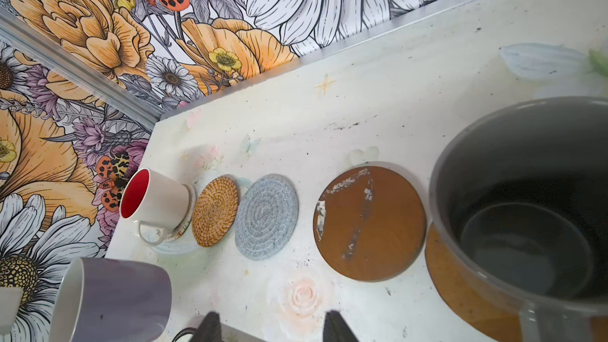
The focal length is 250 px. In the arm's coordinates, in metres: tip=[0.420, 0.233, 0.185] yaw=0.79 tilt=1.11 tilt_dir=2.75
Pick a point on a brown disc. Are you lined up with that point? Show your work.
Brown disc: pixel (370, 222)
Where the gripper would land, going straight down: (391, 328)
Gap right in the image ≈ 0.003 m
Gap up in the image ≈ 0.086 m
Image right, in the arm's axes = (cos(yaw), sin(yaw)) = (cos(0.79), sin(0.79)) = (0.704, 0.710)
Image up, in the arm's axes = (-sin(yaw), cos(yaw)) = (-0.710, 0.704)
Move = gap right × image right + gap up × image up = 0.003 × (0.704, 0.710) + 0.086 × (-0.710, 0.704) = (-0.059, 0.063) m
New position = tip + move = (0.420, 0.233) + (-0.059, 0.063) = (0.361, 0.296) m
Length of the move = √((-0.059)² + 0.063²) = 0.086 m
Lined up (within 0.02 m)? 0.086 ≥ 0.02, so no
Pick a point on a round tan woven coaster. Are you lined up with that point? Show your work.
Round tan woven coaster: pixel (216, 207)
Where the gripper would land, going straight down: (391, 328)
Gap right in the image ≈ -0.230 m
Gap up in the image ≈ 0.162 m
Image right, in the arm's axes = (cos(yaw), sin(yaw)) = (cos(0.79), sin(0.79)) = (0.704, 0.710)
Image up, in the arm's axes = (-sin(yaw), cos(yaw)) = (-0.710, 0.704)
Move = gap right × image right + gap up × image up = -0.230 × (0.704, 0.710) + 0.162 × (-0.710, 0.704) = (-0.277, -0.049) m
New position = tip + move = (0.420, 0.233) + (-0.277, -0.049) = (0.143, 0.184) m
Length of the move = √((-0.277)² + (-0.049)²) = 0.281 m
Lined up (within 0.02 m)? 0.281 ≥ 0.02, so no
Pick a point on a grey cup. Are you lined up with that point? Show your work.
Grey cup: pixel (115, 295)
Where the gripper would land, going straight down: (391, 328)
Gap right in the image ≈ -0.206 m
Gap up in the image ≈ 0.027 m
Image right, in the arm's axes = (cos(yaw), sin(yaw)) = (cos(0.79), sin(0.79)) = (0.704, 0.710)
Image up, in the arm's axes = (-sin(yaw), cos(yaw)) = (-0.710, 0.704)
Move = gap right × image right + gap up × image up = -0.206 × (0.704, 0.710) + 0.027 × (-0.710, 0.704) = (-0.164, -0.127) m
New position = tip + move = (0.420, 0.233) + (-0.164, -0.127) = (0.256, 0.106) m
Length of the move = √((-0.164)² + (-0.127)²) = 0.207 m
Lined up (within 0.02 m)? 0.207 ≥ 0.02, so no
